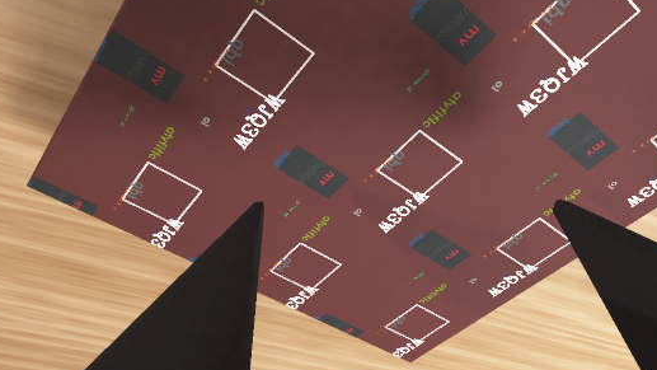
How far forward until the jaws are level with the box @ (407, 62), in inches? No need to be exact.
1 inch.
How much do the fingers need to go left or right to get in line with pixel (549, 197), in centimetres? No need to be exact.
Estimate: 6 centimetres right.
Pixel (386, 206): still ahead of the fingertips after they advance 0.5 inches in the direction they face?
Yes
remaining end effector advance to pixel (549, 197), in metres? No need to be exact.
About 0.03 metres along the axis.
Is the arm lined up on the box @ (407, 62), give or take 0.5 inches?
No
